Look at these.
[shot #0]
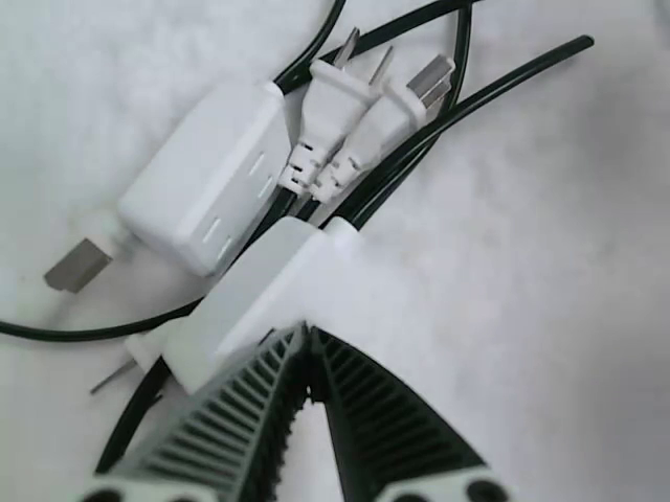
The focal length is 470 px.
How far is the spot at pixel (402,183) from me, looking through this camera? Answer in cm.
14.3 centimetres

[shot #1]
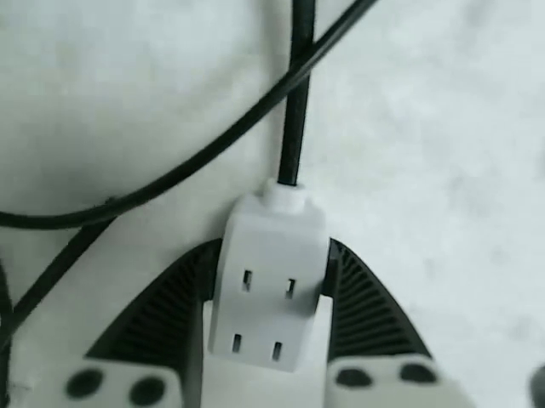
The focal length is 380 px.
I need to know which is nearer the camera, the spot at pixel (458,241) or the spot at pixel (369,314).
the spot at pixel (369,314)

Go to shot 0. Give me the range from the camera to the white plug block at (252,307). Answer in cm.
10.9 centimetres

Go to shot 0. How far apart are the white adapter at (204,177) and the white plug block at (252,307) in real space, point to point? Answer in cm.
3.3 centimetres

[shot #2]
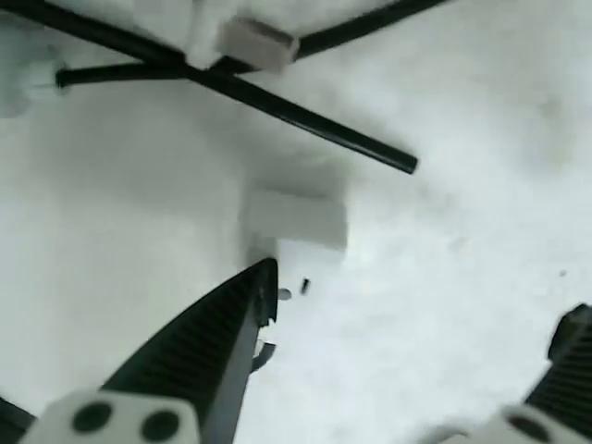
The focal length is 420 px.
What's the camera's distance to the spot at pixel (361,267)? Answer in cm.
15.1 centimetres

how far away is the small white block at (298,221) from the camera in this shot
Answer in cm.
13.9 centimetres

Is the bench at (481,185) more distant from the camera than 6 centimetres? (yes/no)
yes

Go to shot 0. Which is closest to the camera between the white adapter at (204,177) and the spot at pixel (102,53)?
the white adapter at (204,177)

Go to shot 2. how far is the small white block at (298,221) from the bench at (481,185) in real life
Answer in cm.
5.8 centimetres

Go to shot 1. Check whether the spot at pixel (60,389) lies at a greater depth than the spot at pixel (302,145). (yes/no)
no

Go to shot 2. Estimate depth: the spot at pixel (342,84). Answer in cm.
11.4 centimetres

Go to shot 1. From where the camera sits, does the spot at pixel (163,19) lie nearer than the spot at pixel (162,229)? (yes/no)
yes

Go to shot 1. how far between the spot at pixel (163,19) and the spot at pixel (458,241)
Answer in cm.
12.1 centimetres

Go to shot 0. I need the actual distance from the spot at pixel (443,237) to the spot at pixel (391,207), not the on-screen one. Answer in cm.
1.8 centimetres

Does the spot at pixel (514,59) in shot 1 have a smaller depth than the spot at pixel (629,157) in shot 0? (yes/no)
yes

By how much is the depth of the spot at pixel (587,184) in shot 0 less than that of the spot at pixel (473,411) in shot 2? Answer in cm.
4.9 centimetres

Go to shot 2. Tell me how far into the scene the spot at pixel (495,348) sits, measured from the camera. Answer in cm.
16.7 centimetres

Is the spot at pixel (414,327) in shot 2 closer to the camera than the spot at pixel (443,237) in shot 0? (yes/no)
no

